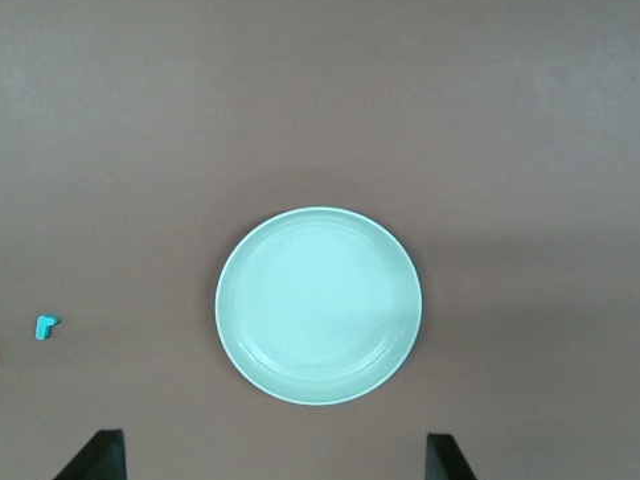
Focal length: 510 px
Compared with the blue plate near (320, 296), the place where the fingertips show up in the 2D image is lower.
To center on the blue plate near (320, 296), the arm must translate right.
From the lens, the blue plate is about 50.6 cm away.
